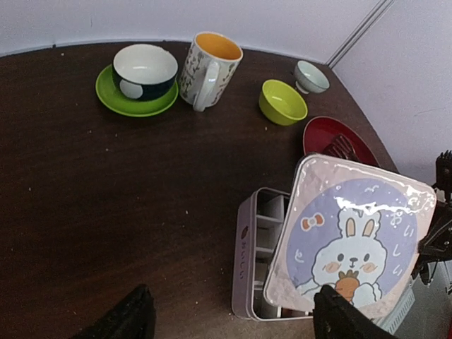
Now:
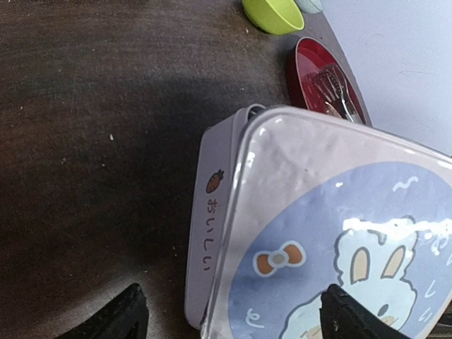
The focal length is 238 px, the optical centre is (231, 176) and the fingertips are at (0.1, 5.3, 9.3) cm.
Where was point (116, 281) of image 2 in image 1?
[189, 284]
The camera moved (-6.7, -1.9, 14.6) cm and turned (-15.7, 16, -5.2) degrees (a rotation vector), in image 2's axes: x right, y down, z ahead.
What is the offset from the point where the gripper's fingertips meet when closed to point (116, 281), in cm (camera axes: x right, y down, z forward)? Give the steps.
Same point in image 1: (189, 284)
Lens distortion: significant, but it mostly cancels in the depth
With the camera's turn undone = (189, 284) rotated by (15.7, -16, 5.2) degrees = (114, 211)
Parallax in y = 211 − 281 = -70 px
Pixels from centre = 211 − 176 = 35 px
Depth = (focal length × move down − pixels from centre × move ahead) / parallax = (238 × (-1.9) − 35 × 14.6) / (-70) = (-452.2 − 511) / (-70) = -963.2 / (-70) = 13.8 cm
Right of the camera ≈ -7.9 cm
Down from the camera ≈ 7.1 cm
From the fingertips = (right, down, depth) − fingertips = (-7.9, 7.1, 13.8) − (0.1, 5.3, 9.3) = (-8.0, 1.8, 4.5) cm
If I closed now, would that point be between the fingertips? no
